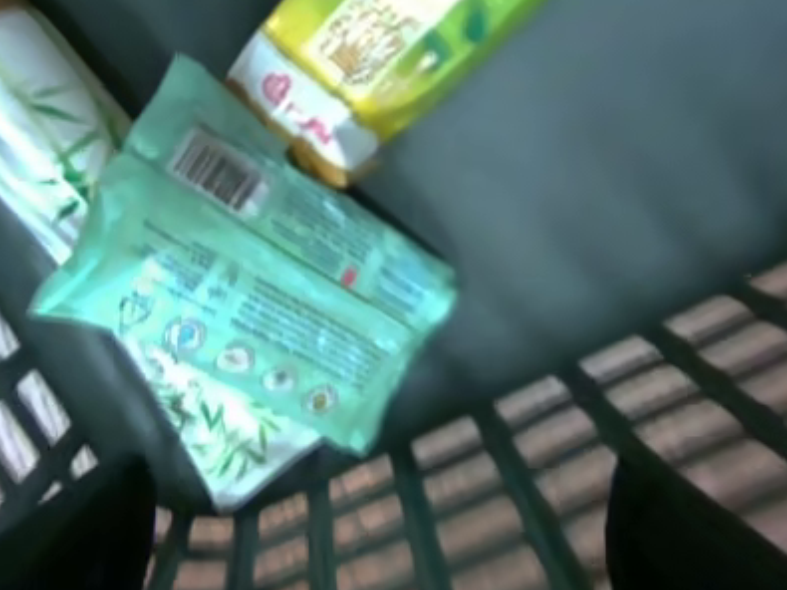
How far forward along the approach axis does the green tea packet at (x=234, y=266) sit relative to the gripper's fingertips? Roughly 4.3 inches
lateral delta fingertips to the green tea packet at (x=234, y=266) Left 1.7 inches
